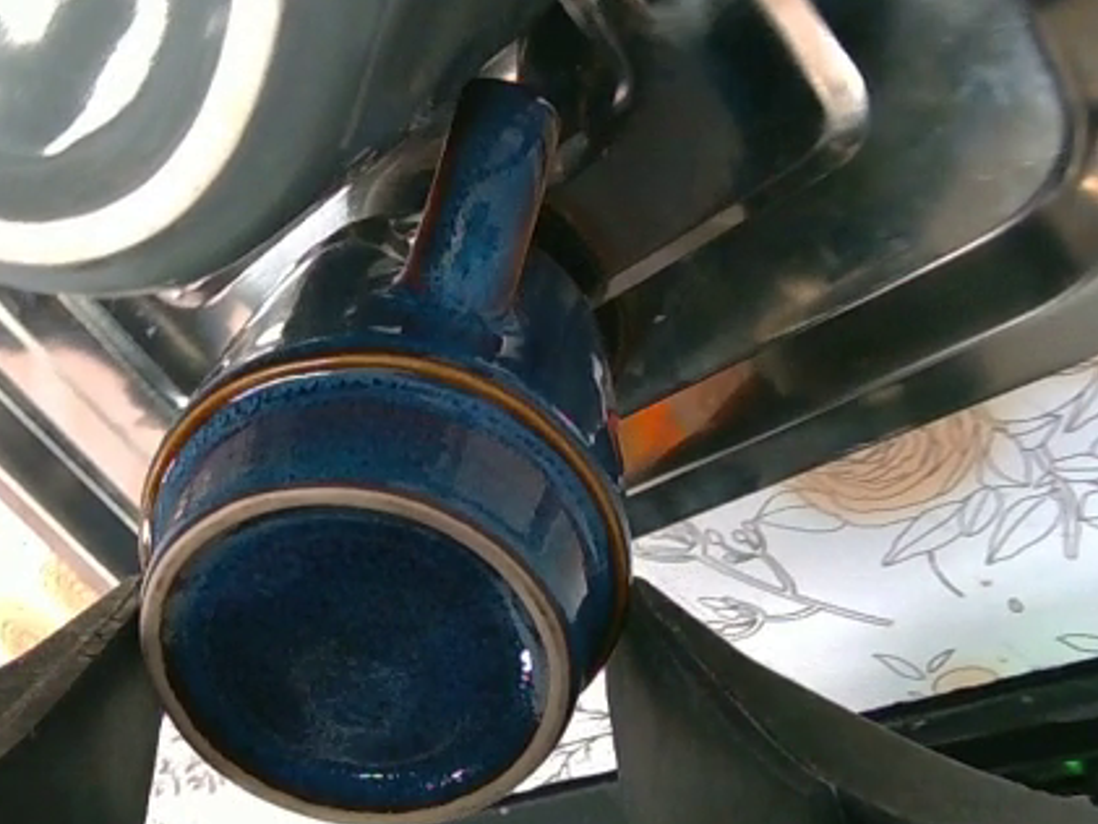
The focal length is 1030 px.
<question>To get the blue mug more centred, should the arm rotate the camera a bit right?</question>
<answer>no</answer>
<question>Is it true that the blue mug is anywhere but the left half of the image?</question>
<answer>no</answer>
